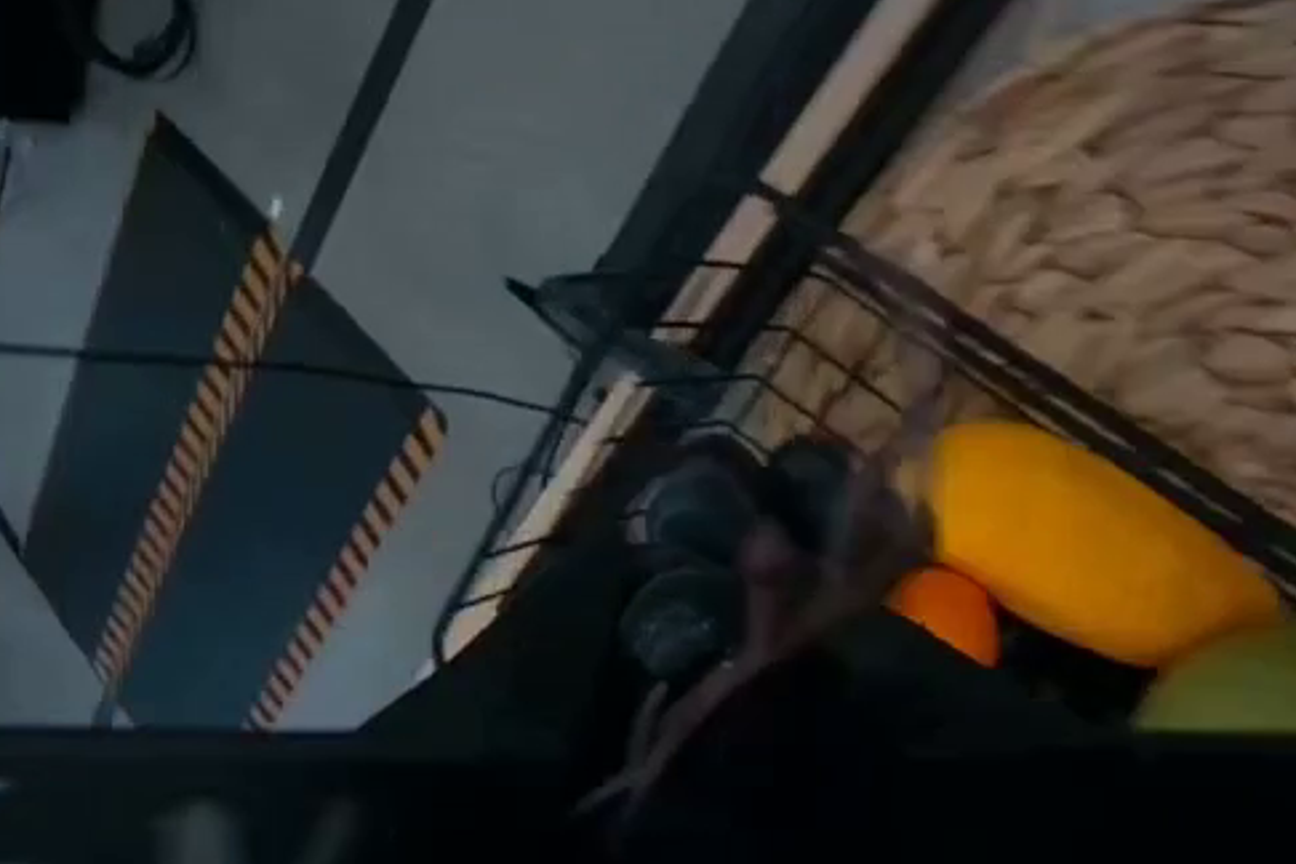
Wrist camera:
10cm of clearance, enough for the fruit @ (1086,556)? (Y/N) Y.
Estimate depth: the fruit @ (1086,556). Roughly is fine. 10in.
